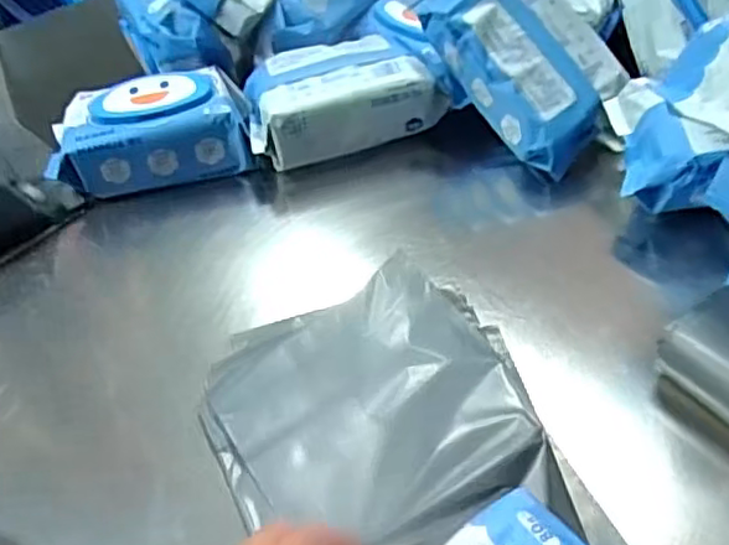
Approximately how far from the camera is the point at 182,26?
74.3 cm

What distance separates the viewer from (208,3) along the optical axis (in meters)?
0.74

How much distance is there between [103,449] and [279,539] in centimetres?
21.5

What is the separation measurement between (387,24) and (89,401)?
458 mm

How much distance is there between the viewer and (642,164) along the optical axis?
23.94 inches

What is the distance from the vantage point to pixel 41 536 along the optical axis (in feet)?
1.57

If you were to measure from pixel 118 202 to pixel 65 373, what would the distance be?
0.21 m

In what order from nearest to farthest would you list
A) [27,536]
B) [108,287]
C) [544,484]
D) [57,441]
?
[544,484] < [27,536] < [57,441] < [108,287]

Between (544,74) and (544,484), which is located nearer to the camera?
(544,484)

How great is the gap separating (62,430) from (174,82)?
339 millimetres

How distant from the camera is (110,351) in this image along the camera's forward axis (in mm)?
587

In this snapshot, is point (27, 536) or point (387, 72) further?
point (387, 72)

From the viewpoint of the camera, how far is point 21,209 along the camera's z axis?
0.67 m

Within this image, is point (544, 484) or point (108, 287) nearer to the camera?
point (544, 484)

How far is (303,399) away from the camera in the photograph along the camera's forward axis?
0.52 m

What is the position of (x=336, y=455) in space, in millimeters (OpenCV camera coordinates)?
(-18, 117, 488)

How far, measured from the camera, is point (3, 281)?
0.66m

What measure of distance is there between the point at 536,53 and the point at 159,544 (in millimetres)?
485

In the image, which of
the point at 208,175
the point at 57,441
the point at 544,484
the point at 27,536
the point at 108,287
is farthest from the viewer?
the point at 208,175

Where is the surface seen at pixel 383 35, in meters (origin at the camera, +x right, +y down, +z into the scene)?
(0.019, -0.234, 0.750)

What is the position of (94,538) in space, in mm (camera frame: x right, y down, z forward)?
(-169, 166, 475)

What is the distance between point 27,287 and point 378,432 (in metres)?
0.35

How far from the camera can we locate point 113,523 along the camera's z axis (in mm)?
481
